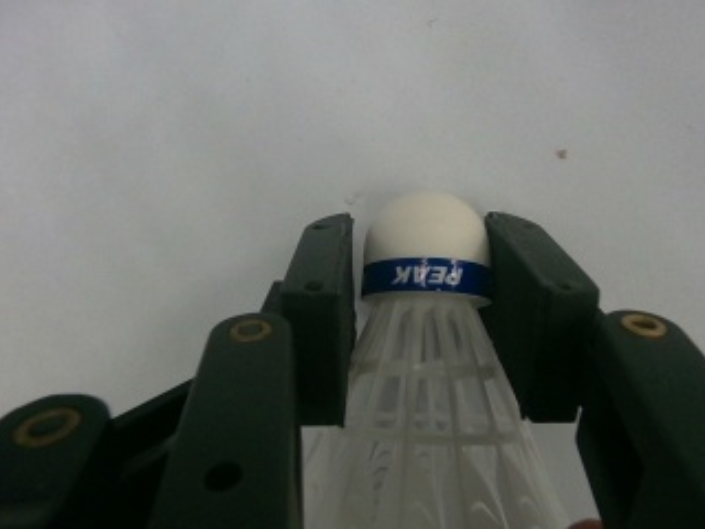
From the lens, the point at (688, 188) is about 3.9 inches away.
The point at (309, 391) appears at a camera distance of 3.0 inches.
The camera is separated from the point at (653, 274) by 4.0 inches.
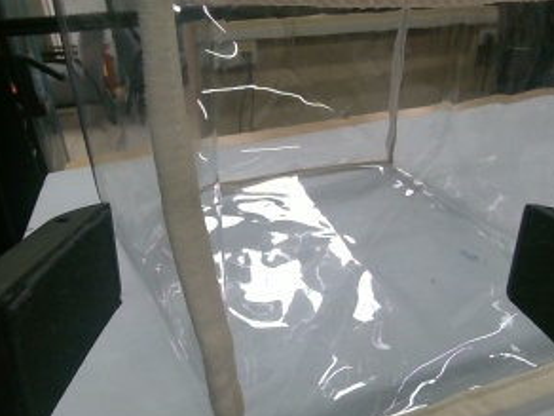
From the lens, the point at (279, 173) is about 14.6 inches away.
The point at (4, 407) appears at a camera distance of 2.3 inches.
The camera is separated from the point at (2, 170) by 42.9 inches.
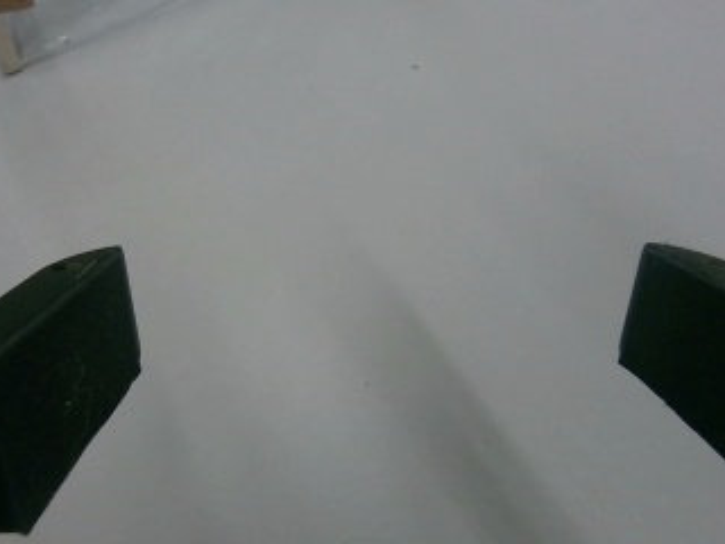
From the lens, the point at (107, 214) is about 7.9 inches away.
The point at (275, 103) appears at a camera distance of 8.7 inches.
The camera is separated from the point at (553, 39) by 9.0 inches.
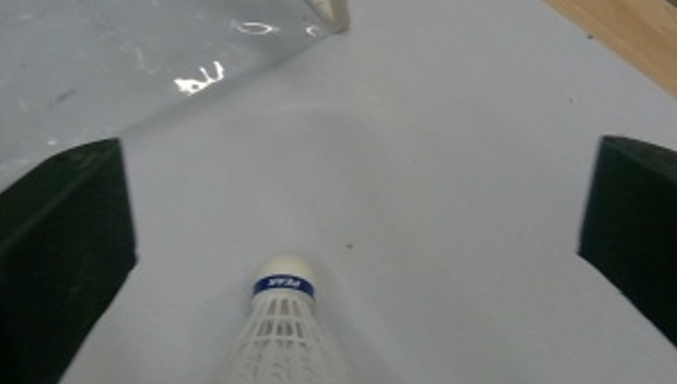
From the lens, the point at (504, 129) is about 10.4 inches away.
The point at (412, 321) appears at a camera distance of 8.5 inches.
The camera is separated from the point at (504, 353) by 8.4 inches.
